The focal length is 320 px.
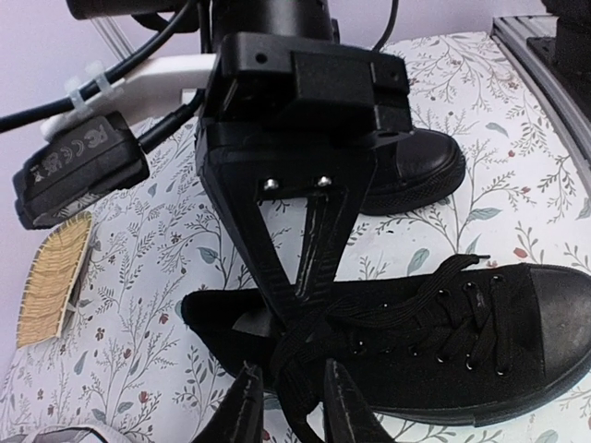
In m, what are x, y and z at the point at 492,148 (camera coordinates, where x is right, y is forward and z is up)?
(0.184, 0.246, 0.064)

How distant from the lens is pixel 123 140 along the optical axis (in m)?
0.091

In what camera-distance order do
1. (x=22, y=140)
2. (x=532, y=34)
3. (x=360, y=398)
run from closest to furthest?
(x=360, y=398) → (x=532, y=34) → (x=22, y=140)

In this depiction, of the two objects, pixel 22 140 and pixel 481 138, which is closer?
pixel 481 138

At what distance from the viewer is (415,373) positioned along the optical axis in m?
0.141

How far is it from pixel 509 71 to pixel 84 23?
774mm

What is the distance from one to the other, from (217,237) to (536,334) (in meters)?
0.278

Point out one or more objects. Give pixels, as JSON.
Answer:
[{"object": "black lace", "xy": [297, 391]}]

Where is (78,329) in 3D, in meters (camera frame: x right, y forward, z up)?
(-0.261, 0.307, -0.137)

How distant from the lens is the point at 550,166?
0.684ft

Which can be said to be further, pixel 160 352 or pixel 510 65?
pixel 510 65

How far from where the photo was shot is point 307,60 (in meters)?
0.080

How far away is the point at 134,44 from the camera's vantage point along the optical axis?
1.879 ft

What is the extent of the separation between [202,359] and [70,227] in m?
0.353

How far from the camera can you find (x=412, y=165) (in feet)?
0.719

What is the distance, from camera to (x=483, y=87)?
11.81 inches

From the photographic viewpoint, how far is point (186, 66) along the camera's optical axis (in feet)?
0.309

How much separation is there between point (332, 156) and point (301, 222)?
0.546 ft
